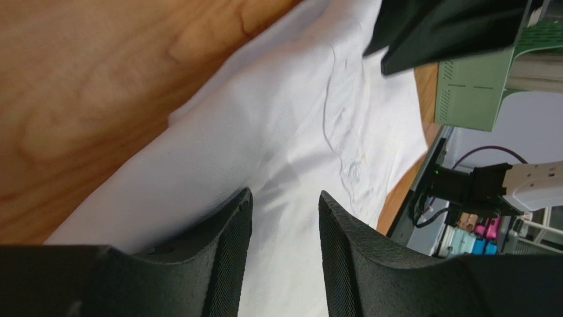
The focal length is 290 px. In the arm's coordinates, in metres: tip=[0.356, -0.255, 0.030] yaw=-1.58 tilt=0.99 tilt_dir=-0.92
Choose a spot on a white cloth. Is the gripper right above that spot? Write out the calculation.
White cloth: at (297, 126)
Where the gripper would land: (260, 188)
Offset right in the picture ≈ 0.027 m
Offset up in the picture ≈ 0.031 m
Picture right, in the arm's axes = (cos(yaw), sin(yaw)) = (cos(-1.58), sin(-1.58)) = (-0.009, -1.000)
Picture up, in the arm's axes = (-sin(yaw), cos(yaw)) = (1.000, -0.009)
Move = offset right × picture right + offset up × picture up = 0.027 × (-0.009, -1.000) + 0.031 × (1.000, -0.009) = (0.031, -0.027) m
New position = tip + move = (0.356, -0.255) + (0.031, -0.027) = (0.387, -0.282) m
Length of the move = √(0.031² + (-0.027)²) = 0.041 m
Lined up (within 0.02 m)? 0.041 ≥ 0.02, so no
